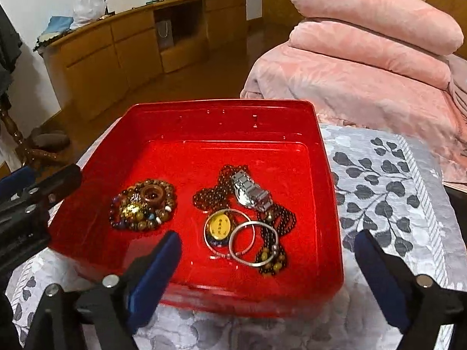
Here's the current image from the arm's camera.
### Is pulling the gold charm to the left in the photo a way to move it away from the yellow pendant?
yes

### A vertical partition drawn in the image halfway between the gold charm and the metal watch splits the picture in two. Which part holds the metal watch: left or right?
right

